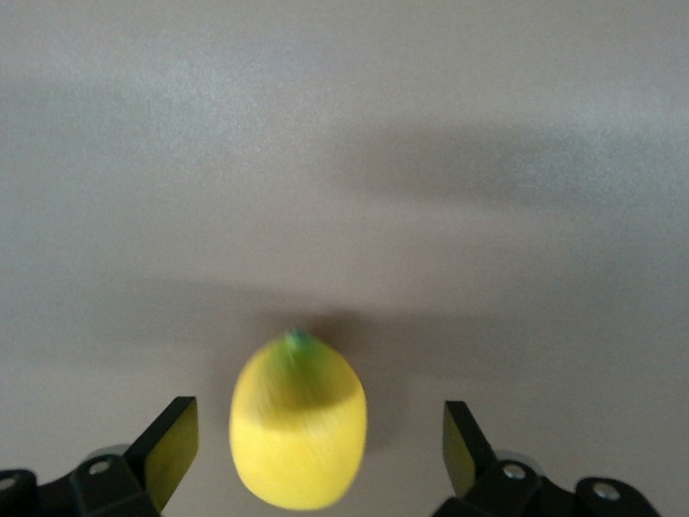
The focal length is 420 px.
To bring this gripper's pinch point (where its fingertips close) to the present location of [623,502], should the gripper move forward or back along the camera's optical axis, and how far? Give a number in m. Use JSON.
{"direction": "back", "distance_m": 0.072}

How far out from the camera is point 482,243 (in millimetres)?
202

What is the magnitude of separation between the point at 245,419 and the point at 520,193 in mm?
156

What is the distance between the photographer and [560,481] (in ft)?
0.78

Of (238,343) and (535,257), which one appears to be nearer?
(535,257)

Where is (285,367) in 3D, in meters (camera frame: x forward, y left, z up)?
(0.167, 0.025, -0.042)

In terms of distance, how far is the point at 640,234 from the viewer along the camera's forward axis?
197mm

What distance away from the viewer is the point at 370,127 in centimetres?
18.9

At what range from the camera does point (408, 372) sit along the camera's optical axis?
22.3cm

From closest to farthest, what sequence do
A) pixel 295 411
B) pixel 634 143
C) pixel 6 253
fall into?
1. pixel 295 411
2. pixel 634 143
3. pixel 6 253

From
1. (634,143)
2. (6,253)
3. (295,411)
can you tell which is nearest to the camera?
(295,411)

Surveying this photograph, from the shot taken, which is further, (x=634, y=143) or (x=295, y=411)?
(x=634, y=143)

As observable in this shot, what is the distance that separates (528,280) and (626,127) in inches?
3.16

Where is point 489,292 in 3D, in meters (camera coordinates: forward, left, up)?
(0.209, -0.071, -0.015)

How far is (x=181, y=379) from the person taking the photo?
23.2 centimetres

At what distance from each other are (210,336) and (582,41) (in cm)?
22.4

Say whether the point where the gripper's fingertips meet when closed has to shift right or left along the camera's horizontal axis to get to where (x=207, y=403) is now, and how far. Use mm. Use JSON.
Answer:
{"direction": "left", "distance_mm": 69}

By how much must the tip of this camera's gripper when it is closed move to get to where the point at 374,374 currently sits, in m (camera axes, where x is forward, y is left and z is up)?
(0.060, -0.024, 0.003)

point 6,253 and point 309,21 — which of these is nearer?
point 309,21

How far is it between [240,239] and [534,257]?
0.14m

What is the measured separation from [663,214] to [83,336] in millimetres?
302

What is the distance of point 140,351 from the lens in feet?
0.75

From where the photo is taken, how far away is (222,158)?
0.645ft

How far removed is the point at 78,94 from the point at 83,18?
3.2cm

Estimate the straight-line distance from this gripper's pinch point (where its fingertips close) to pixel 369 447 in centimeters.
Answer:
8.8

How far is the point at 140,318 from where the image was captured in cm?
22.3

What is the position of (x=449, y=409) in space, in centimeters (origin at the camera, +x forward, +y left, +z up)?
(14.1, -3.4, -5.0)
